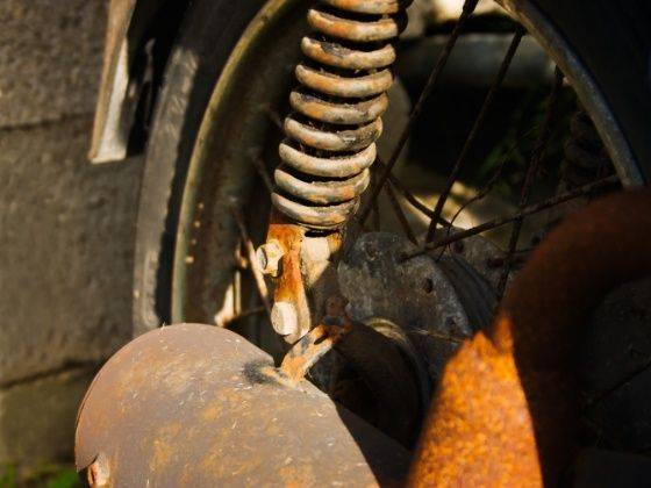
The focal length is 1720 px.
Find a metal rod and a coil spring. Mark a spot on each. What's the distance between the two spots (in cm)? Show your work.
Metal rod: pixel (530, 178), depth ≈ 113.3 cm
Coil spring: pixel (584, 153), depth ≈ 122.5 cm
Offset across the image ≈ 5.3 cm
Depth offset = 122.5 - 113.3 = 9.2 cm
Distance = √(offset across the image² + depth offset²) = √(5.3² + 9.2²) = 10.6 cm
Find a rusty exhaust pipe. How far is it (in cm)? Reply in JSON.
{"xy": [220, 422], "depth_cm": 102.4}
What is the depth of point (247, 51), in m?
1.227
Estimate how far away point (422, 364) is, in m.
1.146
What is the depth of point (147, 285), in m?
1.345
